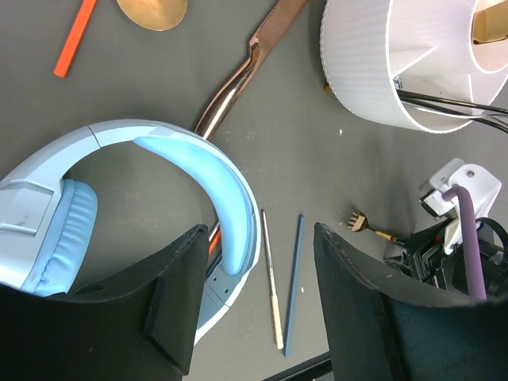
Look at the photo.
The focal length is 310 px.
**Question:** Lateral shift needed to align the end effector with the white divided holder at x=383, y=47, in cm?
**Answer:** Right 7.8 cm.

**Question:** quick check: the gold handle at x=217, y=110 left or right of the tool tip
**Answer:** Left.

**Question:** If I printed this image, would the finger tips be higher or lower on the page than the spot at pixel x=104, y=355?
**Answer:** Higher.

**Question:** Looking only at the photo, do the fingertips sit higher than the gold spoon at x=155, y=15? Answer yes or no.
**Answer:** No.

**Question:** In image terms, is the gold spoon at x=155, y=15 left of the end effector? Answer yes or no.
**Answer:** Yes.

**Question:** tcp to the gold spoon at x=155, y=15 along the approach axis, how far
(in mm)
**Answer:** 133 mm.

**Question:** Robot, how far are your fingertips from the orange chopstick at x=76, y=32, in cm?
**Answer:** 17.8 cm.

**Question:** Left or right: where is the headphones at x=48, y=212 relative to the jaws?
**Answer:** Left.

